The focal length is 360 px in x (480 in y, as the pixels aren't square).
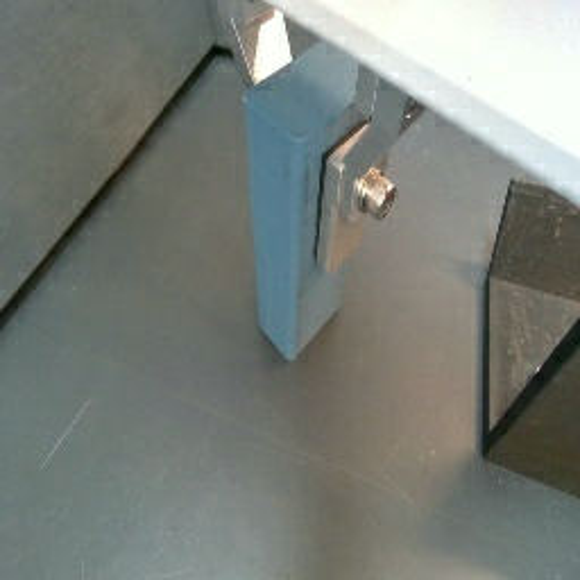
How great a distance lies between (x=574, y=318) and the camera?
0.177m

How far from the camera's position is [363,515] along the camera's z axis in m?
0.145

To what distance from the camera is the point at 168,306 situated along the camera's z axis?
0.201m

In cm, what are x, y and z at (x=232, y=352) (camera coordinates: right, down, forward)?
(-2.7, 2.3, 18.6)

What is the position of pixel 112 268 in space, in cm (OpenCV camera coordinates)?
(-10.6, -1.1, 21.8)

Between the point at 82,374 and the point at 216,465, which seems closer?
the point at 216,465

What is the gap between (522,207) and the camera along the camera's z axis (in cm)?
18.4

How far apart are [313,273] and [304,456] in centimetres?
6.1

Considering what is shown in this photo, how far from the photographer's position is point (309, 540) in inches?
5.59

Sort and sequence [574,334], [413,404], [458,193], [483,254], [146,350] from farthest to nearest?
[458,193]
[483,254]
[146,350]
[413,404]
[574,334]

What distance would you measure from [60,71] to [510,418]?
0.974ft

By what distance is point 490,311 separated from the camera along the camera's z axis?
0.182 metres

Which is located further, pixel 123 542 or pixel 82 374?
pixel 82 374

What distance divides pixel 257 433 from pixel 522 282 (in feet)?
0.498

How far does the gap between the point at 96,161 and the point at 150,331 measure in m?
0.114

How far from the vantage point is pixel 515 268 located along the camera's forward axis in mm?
188

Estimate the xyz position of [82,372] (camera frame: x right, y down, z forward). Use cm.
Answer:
(-10.5, 3.1, 18.4)

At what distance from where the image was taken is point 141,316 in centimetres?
19.9

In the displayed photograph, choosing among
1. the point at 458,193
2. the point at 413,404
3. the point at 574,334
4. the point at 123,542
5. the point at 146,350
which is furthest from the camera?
the point at 458,193

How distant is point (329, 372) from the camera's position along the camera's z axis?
17.7 centimetres

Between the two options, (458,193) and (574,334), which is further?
(458,193)

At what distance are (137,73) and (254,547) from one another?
0.267m

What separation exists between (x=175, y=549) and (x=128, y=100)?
0.238 metres
